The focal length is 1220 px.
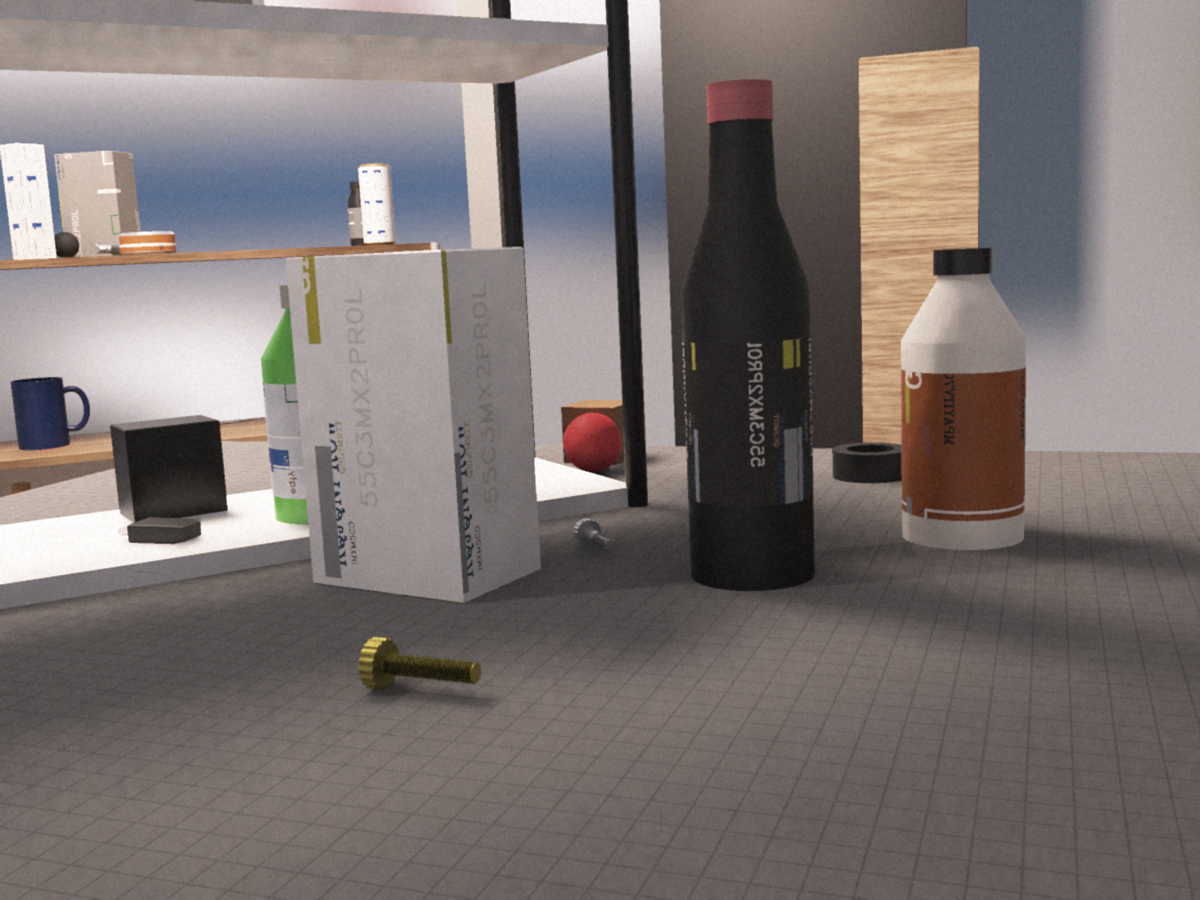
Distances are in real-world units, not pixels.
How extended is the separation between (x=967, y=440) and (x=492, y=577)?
0.809 ft

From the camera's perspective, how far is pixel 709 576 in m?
0.58

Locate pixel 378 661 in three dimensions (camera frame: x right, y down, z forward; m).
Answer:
(-0.082, 0.078, 0.454)

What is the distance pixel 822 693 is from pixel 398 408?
0.24 m

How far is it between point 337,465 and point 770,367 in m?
0.21

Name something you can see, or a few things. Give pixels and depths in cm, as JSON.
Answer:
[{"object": "bottle", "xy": [747, 364], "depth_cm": 55.1}]

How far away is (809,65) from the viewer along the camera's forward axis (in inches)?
108.03

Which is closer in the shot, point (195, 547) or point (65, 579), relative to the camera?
point (65, 579)

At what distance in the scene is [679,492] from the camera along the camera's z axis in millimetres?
804

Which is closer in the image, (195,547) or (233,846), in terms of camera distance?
(233,846)

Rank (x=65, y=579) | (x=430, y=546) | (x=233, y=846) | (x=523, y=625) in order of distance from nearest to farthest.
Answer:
(x=233, y=846)
(x=523, y=625)
(x=430, y=546)
(x=65, y=579)

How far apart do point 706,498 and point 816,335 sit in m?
2.33

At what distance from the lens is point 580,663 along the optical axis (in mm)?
479

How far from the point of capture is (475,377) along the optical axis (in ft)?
1.86

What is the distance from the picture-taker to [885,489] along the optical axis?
2.570 ft

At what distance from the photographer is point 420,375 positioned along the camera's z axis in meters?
0.56

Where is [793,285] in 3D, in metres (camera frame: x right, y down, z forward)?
(0.087, -0.074, 0.552)

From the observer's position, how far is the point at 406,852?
0.33 m
